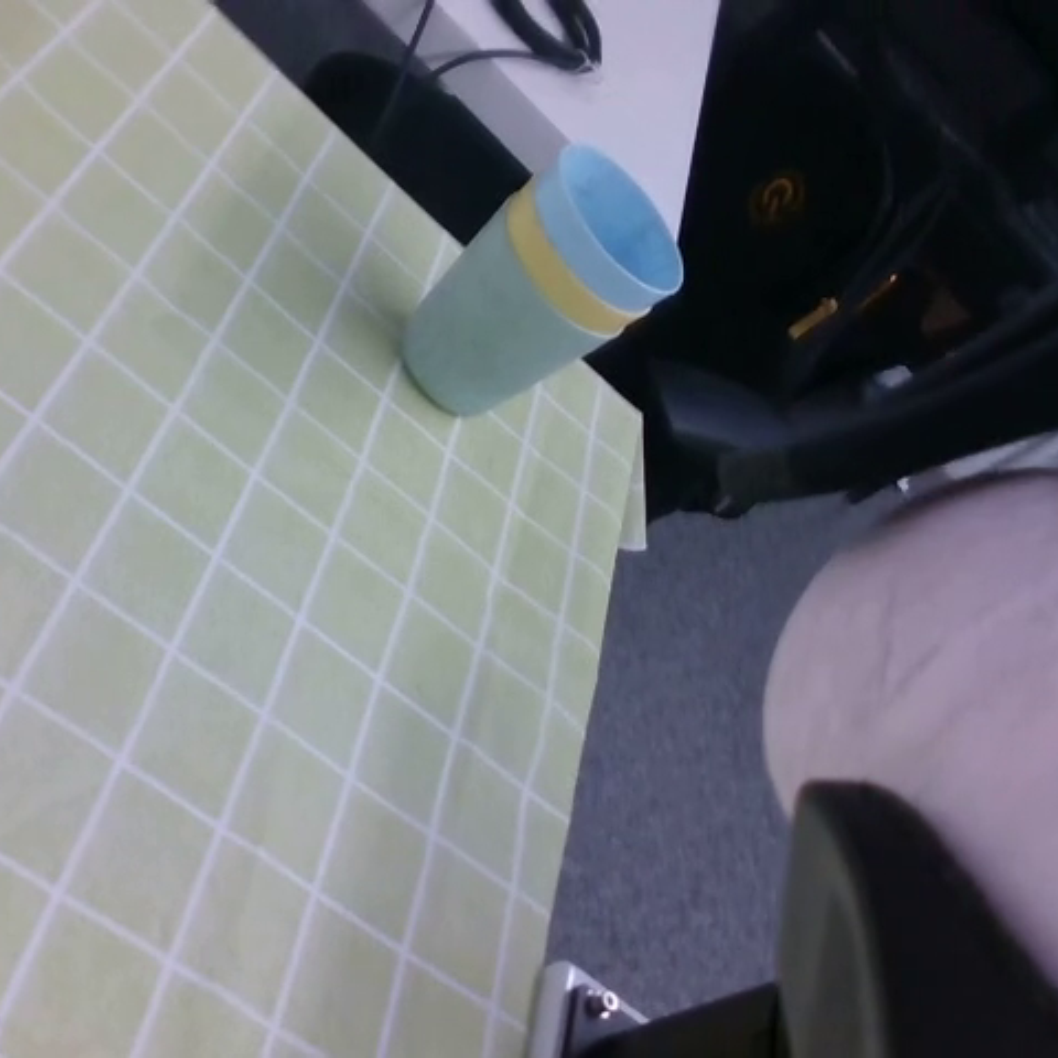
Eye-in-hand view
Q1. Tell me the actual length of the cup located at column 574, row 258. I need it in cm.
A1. Around 12.3 cm

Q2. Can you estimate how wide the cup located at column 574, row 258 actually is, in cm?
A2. Around 6.5 cm

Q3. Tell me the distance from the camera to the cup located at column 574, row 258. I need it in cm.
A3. Around 51.7 cm

